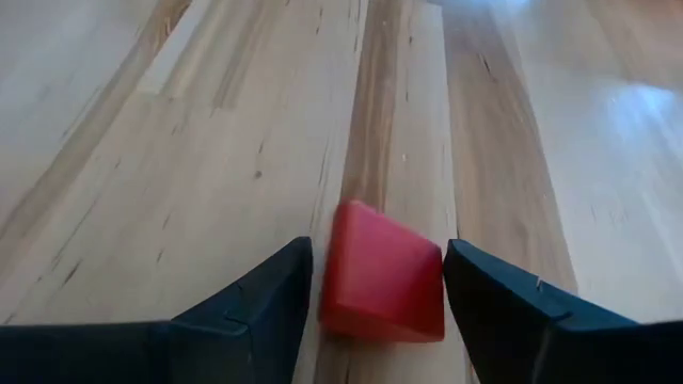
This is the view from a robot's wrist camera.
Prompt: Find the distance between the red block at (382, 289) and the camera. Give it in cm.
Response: Its depth is about 9.2 cm.

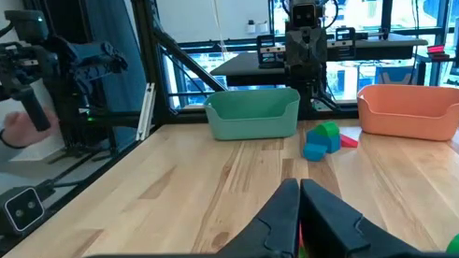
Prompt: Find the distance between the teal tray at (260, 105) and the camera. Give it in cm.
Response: Its depth is about 73.2 cm.

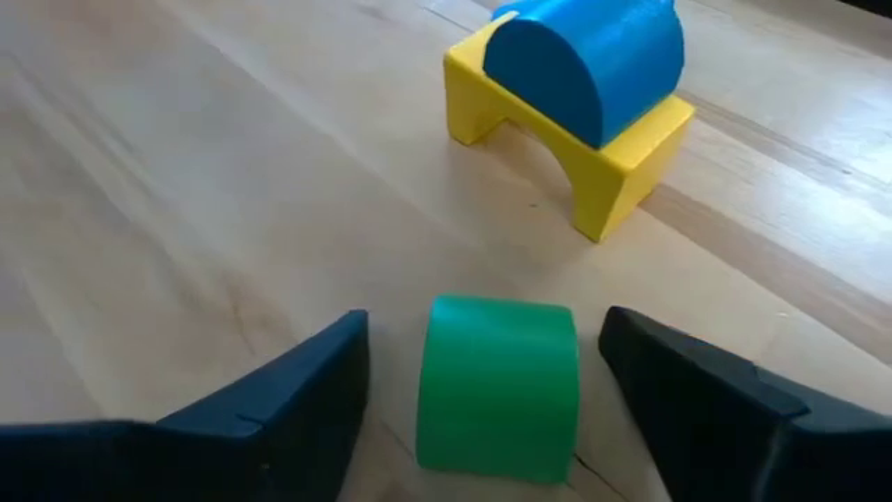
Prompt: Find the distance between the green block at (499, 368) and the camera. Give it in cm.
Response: Its depth is about 7.9 cm.

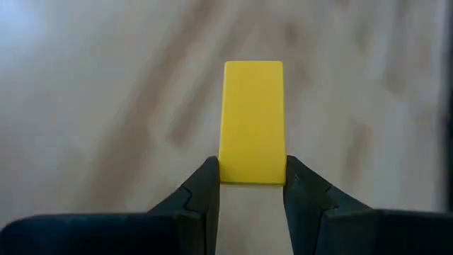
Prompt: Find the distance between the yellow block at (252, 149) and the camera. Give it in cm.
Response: Its depth is about 9.7 cm.

